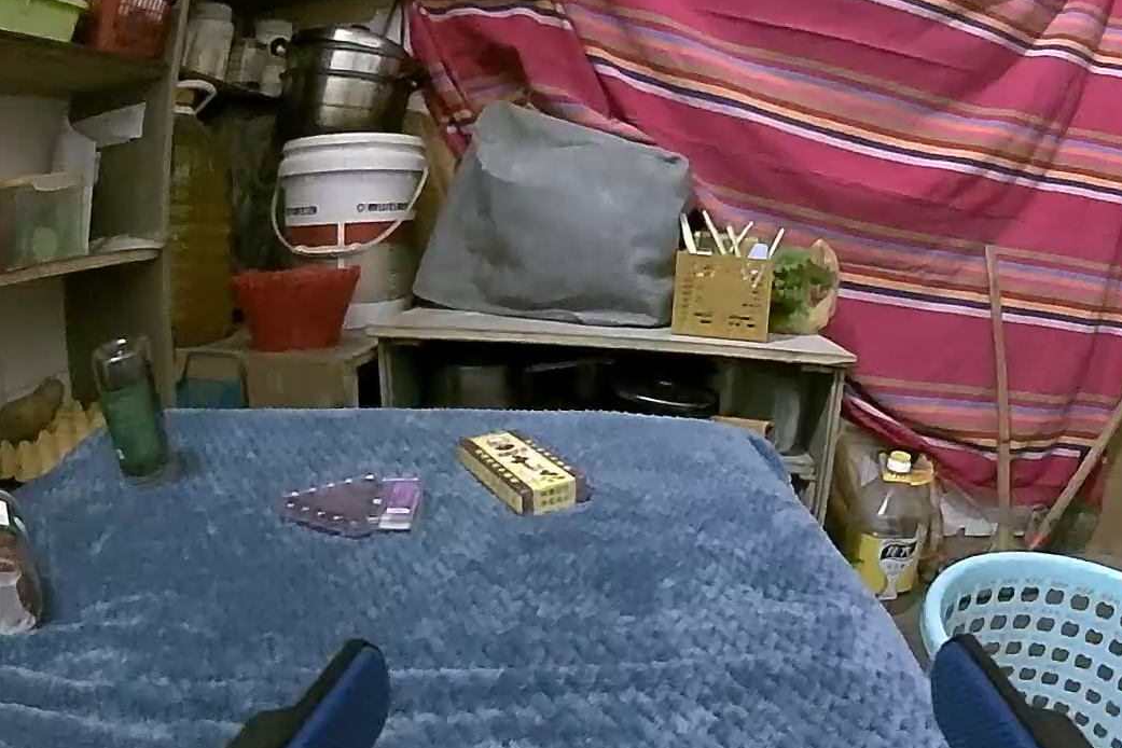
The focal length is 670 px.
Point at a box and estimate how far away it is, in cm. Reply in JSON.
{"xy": [722, 294], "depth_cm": 101.6}
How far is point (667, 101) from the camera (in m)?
1.236
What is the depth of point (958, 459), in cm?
149.3
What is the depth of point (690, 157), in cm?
127.4
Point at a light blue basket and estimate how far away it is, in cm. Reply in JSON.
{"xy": [1088, 640], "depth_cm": 43.6}
